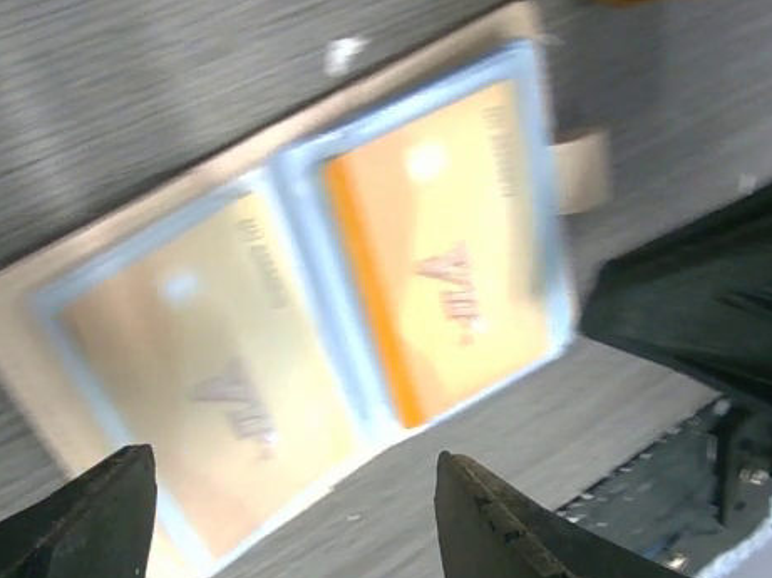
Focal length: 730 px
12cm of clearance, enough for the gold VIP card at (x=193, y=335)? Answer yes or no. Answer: Yes
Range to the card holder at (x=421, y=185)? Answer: 18.4cm
